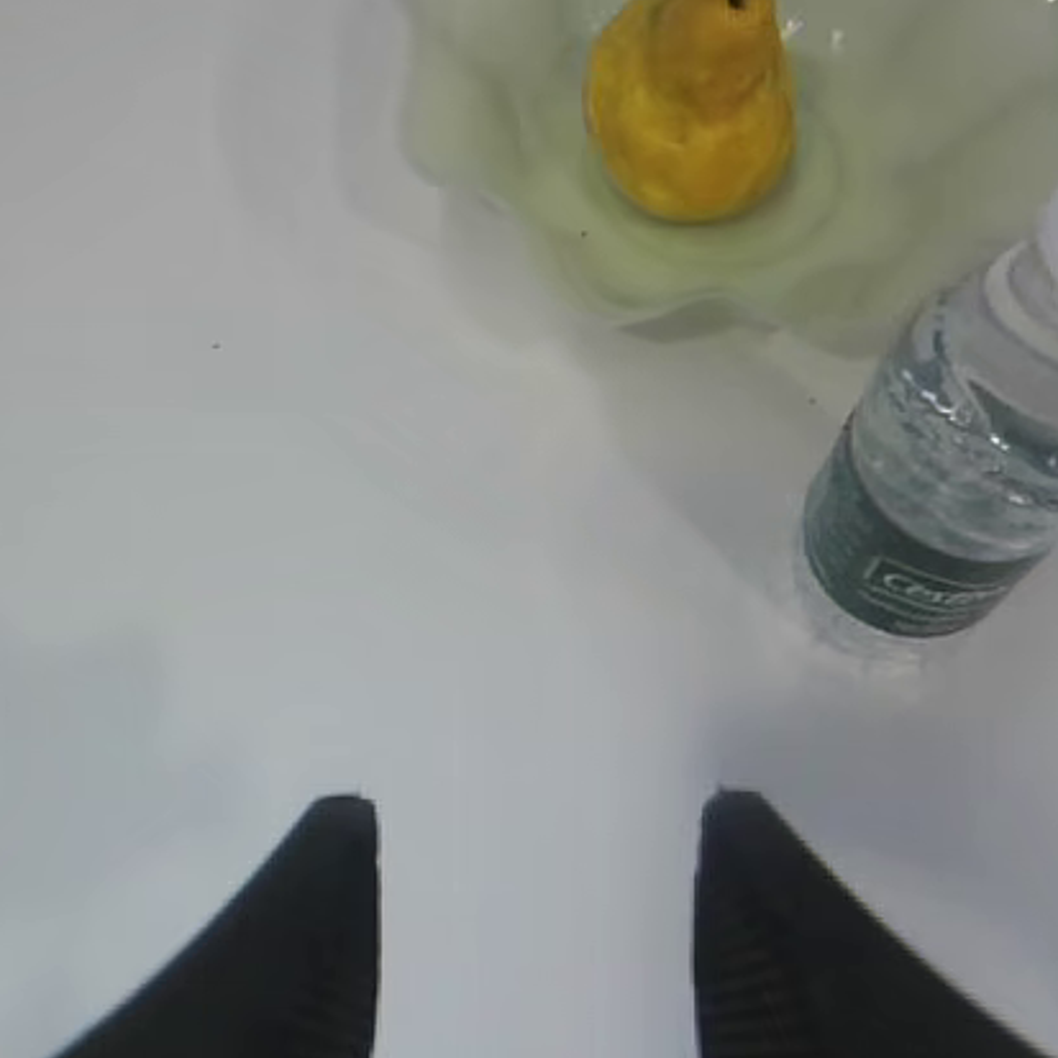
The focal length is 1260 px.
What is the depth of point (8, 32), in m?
0.471
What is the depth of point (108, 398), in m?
0.409
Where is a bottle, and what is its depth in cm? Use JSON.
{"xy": [1013, 403], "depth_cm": 25.9}
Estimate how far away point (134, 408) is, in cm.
40.8
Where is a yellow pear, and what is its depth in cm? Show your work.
Position in the image: (687, 93)
Edges: (585, 101), (792, 101)
Size in pixels = 792 - 585 = 207 px
True size ~ 6.6 cm
Distance from the camera = focal length * true size / size in pixels = 1260 * 6.6 / 207 = 40.2 cm
